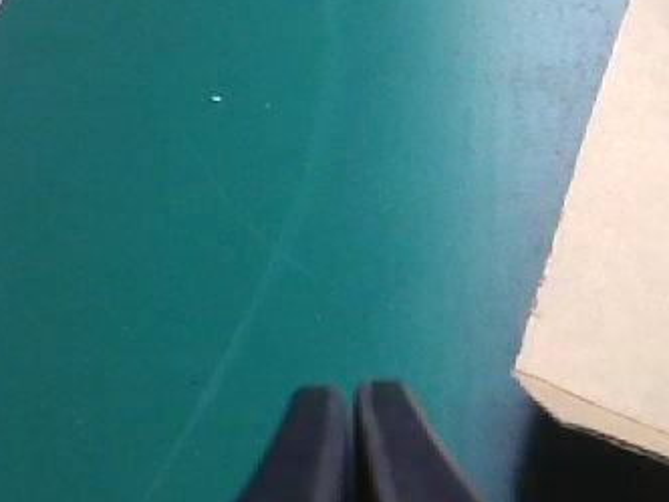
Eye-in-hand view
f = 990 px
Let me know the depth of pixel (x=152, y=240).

Somewhere near 0.401 m.

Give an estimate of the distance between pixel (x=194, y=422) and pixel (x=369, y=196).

~0.120 m

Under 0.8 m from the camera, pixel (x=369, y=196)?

Yes

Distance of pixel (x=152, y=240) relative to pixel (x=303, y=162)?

approx 0.072 m

